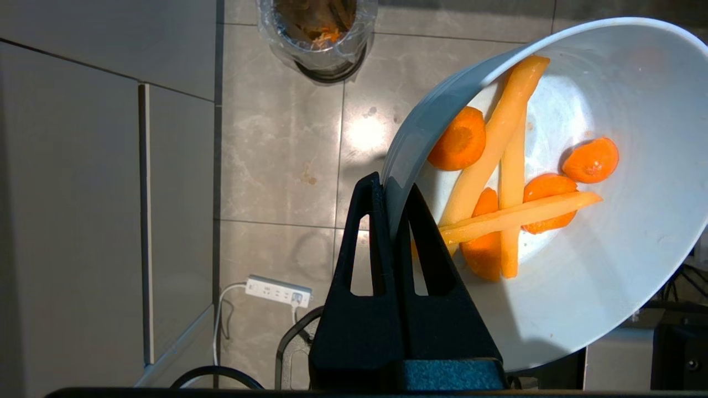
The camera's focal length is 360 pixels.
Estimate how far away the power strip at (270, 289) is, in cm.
116.2
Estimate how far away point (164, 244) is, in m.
0.79
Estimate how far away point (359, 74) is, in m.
1.08
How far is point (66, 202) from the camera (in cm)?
51.5
